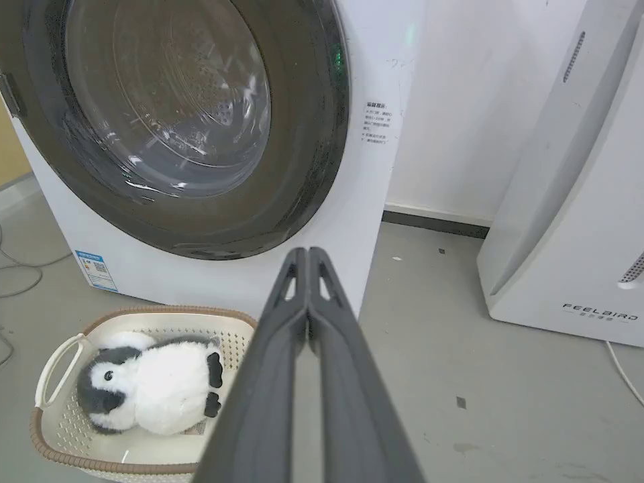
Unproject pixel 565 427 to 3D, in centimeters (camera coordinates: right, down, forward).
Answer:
(43.1, 33.0, 59.2)

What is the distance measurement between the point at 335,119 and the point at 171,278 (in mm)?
461

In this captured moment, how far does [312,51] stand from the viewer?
317 millimetres

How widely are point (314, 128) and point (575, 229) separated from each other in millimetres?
494

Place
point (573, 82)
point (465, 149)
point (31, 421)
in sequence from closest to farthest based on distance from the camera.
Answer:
point (31, 421) → point (573, 82) → point (465, 149)

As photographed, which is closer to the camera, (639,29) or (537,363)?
(639,29)

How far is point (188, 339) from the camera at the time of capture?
0.56 metres

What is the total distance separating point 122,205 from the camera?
0.51m

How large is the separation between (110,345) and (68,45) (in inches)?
17.50

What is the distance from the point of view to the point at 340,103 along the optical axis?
33.6cm

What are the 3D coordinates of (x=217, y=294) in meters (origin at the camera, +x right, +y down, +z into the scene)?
(-0.202, 0.103, 0.628)

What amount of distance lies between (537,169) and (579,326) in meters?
0.36

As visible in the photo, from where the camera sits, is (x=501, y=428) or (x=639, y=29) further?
(x=501, y=428)

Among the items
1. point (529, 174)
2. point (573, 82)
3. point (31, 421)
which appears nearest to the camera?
point (31, 421)

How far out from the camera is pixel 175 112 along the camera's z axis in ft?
1.55

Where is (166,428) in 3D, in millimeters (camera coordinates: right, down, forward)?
(-231, 280, 475)

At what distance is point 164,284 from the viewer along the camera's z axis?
0.65m

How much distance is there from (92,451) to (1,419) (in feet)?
0.67

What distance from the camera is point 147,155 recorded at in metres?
0.52

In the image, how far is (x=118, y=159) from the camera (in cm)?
49.6

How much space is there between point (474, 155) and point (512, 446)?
25.61 inches

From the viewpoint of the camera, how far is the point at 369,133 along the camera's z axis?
1.273 ft
